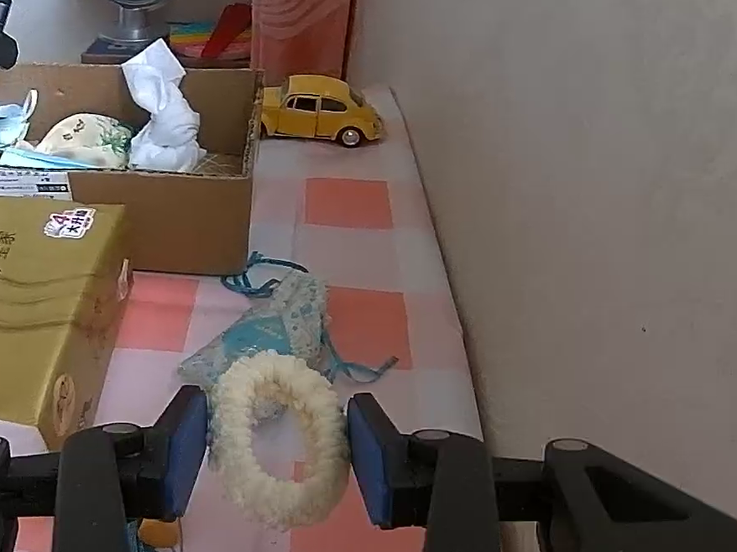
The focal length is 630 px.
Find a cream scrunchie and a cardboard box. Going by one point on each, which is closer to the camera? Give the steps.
Cream scrunchie: pixel (259, 379), depth ≈ 14.0 cm
Cardboard box: pixel (185, 220), depth ≈ 31.2 cm
Comparison: 14.0 < 31.2
Closer to the camera: cream scrunchie
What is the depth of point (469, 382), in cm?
29.0
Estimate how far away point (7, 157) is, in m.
0.339
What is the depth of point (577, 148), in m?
0.212
